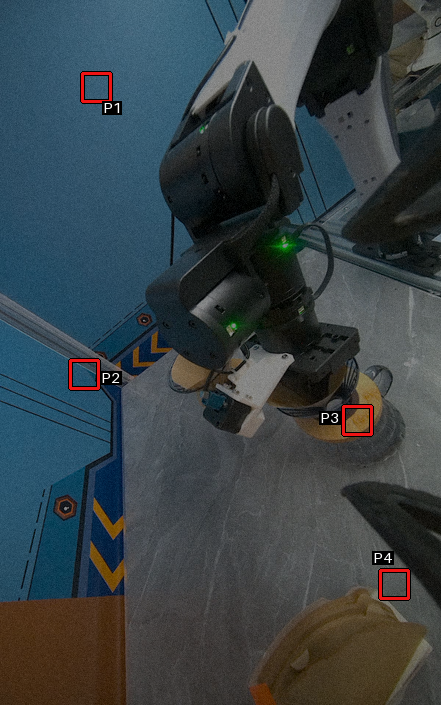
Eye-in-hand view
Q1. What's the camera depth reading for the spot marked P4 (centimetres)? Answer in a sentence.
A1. From the lens, the spot marked P4 is about 27.0 centimeters away.

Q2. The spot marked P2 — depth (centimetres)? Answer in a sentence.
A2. The z-distance from the camera to the spot marked P2 is 78.7 centimeters.

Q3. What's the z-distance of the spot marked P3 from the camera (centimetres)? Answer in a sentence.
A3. From the lens, the spot marked P3 is about 28.1 centimeters away.

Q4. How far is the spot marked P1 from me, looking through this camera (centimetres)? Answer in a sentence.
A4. The depth of the spot marked P1 is 49.9 centimeters.

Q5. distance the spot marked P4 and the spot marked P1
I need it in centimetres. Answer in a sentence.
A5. The straight-line distance between the spot marked P4 and the spot marked P1 is 92.7 centimeters.

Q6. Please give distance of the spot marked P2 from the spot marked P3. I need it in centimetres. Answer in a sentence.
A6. The distance separating the spot marked P2 and the spot marked P3 is roughly 74.0 centimeters.

